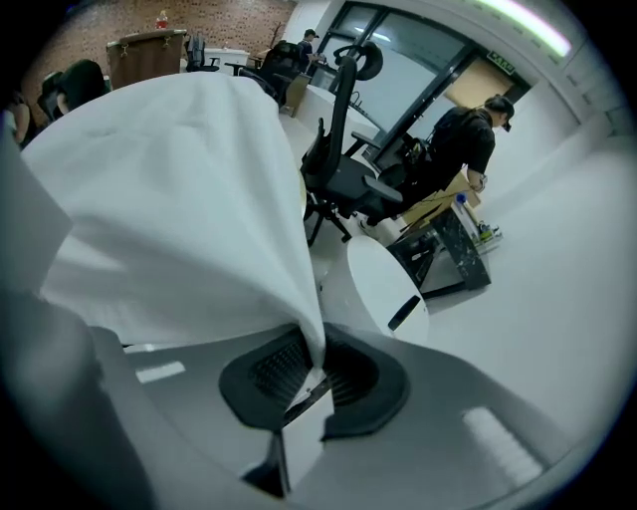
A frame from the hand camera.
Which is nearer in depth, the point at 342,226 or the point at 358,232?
The point at 342,226
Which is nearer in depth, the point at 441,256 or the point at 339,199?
The point at 339,199
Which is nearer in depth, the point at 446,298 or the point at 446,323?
The point at 446,323
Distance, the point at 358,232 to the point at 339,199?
Roughly 0.773 m
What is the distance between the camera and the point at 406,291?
Roughly 0.727 m
